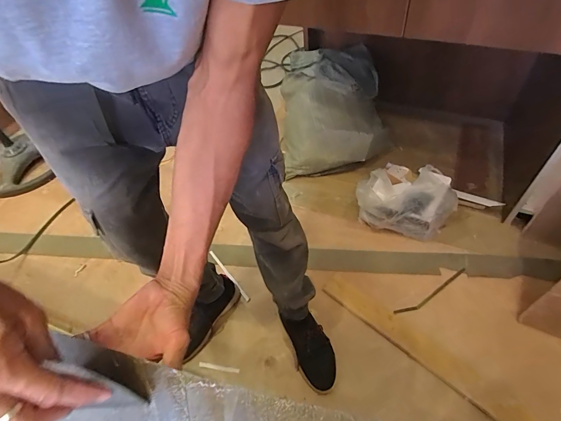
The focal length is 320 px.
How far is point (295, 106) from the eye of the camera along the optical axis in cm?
139.5

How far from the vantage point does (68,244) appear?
1.305 meters

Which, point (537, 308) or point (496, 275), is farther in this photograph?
point (496, 275)

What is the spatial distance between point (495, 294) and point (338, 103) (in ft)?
3.038

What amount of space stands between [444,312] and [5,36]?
3.751 ft

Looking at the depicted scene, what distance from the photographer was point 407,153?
5.750 ft

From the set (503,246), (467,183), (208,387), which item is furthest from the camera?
(467,183)

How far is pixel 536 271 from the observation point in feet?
3.553

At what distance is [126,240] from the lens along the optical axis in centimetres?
59.3

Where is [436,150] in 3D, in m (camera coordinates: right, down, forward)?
(0.841, -0.324, 1.671)

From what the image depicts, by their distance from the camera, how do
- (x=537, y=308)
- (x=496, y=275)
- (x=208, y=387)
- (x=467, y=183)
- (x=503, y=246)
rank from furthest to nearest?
(x=467, y=183) → (x=503, y=246) → (x=496, y=275) → (x=537, y=308) → (x=208, y=387)

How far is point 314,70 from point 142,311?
127.4cm

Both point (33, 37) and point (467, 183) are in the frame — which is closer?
point (33, 37)

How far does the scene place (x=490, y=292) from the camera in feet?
3.363

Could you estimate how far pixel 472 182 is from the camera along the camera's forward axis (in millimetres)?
1420

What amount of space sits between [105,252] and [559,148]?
5.648ft

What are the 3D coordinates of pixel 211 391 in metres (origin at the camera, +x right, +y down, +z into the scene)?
(-0.064, 0.169, 0.305)

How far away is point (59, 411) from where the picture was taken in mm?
266

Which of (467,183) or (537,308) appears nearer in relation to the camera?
(537,308)

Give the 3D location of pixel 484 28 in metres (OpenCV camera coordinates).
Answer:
(0.444, -0.395, 0.671)

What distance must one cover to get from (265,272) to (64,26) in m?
0.679

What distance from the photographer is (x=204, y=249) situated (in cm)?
38.6

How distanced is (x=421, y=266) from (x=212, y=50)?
3.461 feet
